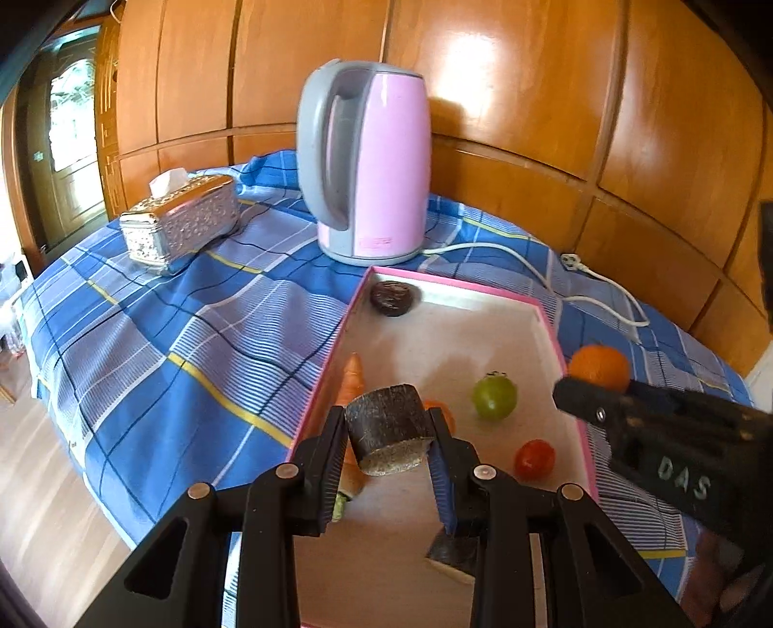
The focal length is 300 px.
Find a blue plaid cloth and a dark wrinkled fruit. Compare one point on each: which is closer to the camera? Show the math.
Blue plaid cloth: pixel (167, 384), depth ≈ 19.9 cm
Dark wrinkled fruit: pixel (390, 297), depth ≈ 27.8 cm
Compare the depths: 19.9 < 27.8
Closer to the camera: blue plaid cloth
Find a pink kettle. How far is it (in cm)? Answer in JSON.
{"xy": [363, 114], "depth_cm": 23.5}
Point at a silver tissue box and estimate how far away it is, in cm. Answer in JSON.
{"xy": [164, 230], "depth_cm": 28.5}
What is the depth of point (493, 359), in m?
0.258
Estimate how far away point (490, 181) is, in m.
0.435
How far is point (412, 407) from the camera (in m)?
0.101
